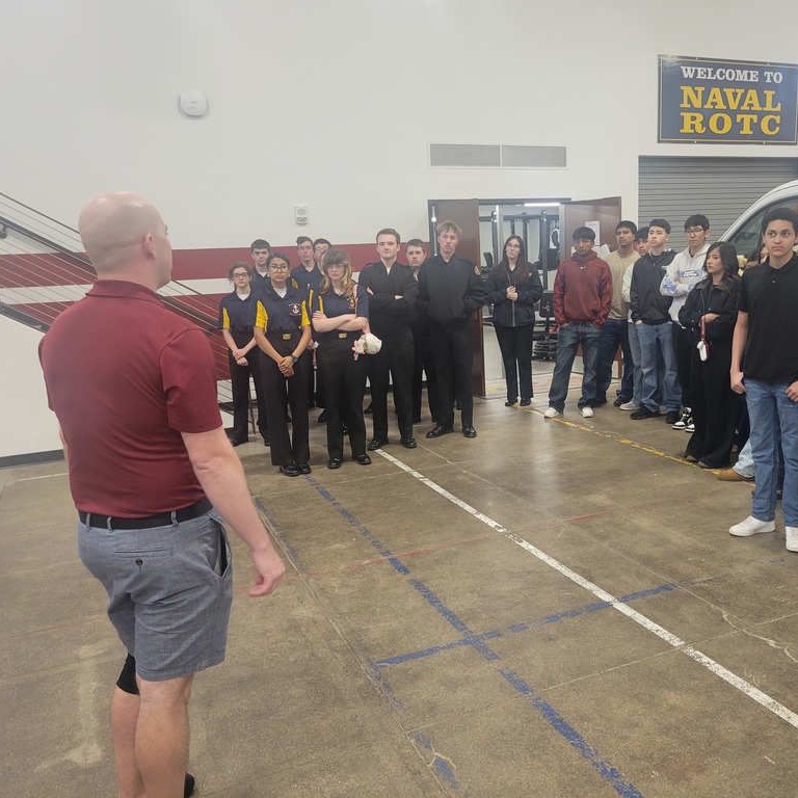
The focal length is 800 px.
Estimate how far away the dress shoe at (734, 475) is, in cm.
532.2
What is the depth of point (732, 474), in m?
5.269
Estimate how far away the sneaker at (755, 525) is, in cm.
445.9
